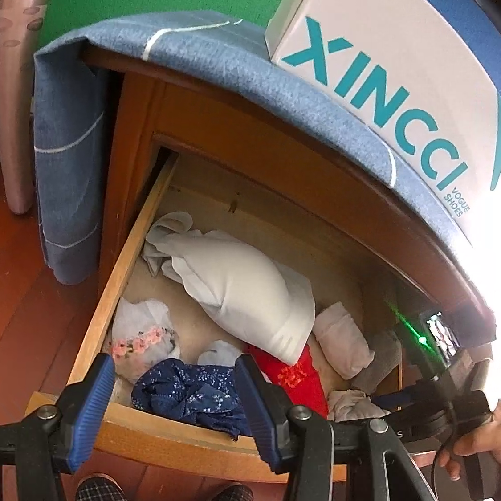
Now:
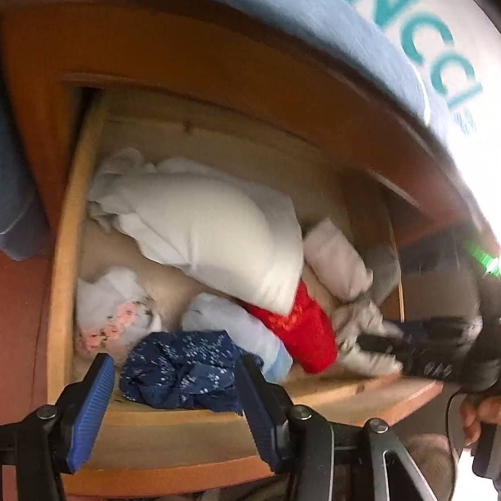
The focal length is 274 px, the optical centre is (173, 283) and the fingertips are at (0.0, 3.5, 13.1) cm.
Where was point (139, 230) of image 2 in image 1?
[184, 272]
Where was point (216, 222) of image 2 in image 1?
[247, 277]
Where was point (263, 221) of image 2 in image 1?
[283, 287]
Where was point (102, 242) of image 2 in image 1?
[146, 282]
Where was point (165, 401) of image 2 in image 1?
[171, 411]
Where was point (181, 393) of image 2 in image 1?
[186, 407]
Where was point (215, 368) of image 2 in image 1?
[220, 392]
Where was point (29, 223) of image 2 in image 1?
[86, 251]
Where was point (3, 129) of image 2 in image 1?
[99, 163]
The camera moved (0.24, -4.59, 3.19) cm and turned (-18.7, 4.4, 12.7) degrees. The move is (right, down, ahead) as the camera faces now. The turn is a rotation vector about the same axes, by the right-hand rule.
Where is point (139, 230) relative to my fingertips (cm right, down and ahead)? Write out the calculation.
Match in image 1: (184, 272)
Lens distortion: small
With the camera's turn undone = (184, 272) rotated by (18.7, -4.4, -12.7) degrees = (150, 179)
Shift in y = 179 - 230 = -51 px
Pixels from centre = 179 - 283 = -104 px
Depth = (focal length * move down - pixels from centre * move ahead) / shift = (274 * (-4.59) - (-104) * 3.19) / (-51) = (-1257.66 - (-331.76)) / (-51) = -925.9 / (-51) = 18.2 cm
Right of the camera = (x - centre x) * depth / focal length = (139 - 173) * 18.2 / 274 = -2.3 cm
Down from the camera = (y - centre y) * depth / focal length = (230 - 283) * 18.2 / 274 = -3.5 cm
From the fingertips = (right, down, depth) - fingertips = (-2.3, -3.5, 18.2) - (0.0, 3.5, 13.1) = (-2.3, -7.0, 5.1) cm
Between the fingers? no
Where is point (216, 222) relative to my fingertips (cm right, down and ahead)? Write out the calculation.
Match in image 1: (247, 277)
Lens distortion: small
With the camera's turn undone = (247, 277) rotated by (18.7, -4.4, -12.7) degrees = (216, 170)
Shift in y = 170 - 222 = -52 px
Pixels from centre = 170 - 283 = -113 px
Depth = (focal length * move down - pixels from centre * move ahead) / shift = (274 * (-4.59) - (-113) * 3.19) / (-52) = (-1257.66 - (-360.47)) / (-52) = -897.19 / (-52) = 17.3 cm
Right of the camera = (x - centre x) * depth / focal length = (216 - 173) * 17.3 / 274 = 2.7 cm
Down from the camera = (y - centre y) * depth / focal length = (222 - 283) * 17.3 / 274 = -3.9 cm
From the fingertips = (right, down, depth) - fingertips = (2.7, -3.9, 17.3) - (0.0, 3.5, 13.1) = (2.7, -7.4, 4.2) cm
Between the fingers? no
